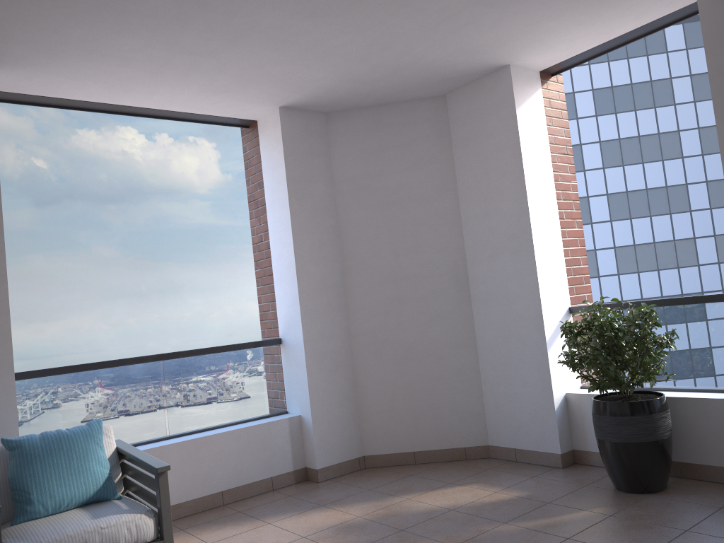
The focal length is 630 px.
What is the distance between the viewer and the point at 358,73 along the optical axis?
4394mm

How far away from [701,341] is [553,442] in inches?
46.9

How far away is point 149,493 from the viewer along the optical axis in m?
3.27

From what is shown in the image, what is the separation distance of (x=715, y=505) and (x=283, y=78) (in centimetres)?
368

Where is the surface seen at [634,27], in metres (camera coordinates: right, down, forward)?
(1.80, -1.61, 4.14)

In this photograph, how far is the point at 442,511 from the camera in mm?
3745

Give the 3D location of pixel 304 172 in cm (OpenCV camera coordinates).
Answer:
(-46, -79, 497)

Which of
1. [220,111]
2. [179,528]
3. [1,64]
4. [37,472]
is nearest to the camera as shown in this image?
[37,472]

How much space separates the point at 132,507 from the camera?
3.11 metres

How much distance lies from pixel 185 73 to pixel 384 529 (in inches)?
121

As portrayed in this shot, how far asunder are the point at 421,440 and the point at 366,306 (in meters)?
1.14

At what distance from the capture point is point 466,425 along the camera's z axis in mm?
4906

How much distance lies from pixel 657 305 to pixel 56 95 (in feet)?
13.8

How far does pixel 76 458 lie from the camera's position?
10.5 feet

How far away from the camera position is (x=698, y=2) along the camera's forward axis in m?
3.52

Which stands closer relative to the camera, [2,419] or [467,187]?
[2,419]

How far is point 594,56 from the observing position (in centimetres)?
457

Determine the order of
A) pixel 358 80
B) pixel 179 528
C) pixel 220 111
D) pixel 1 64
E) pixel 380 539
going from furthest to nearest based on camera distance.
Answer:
pixel 220 111 → pixel 358 80 → pixel 179 528 → pixel 1 64 → pixel 380 539

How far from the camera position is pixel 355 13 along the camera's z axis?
139 inches

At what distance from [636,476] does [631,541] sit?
704 millimetres

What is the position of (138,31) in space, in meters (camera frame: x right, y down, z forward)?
(-1.23, -1.32, 3.44)

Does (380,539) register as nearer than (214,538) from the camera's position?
Yes

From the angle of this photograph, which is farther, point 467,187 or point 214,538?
point 467,187
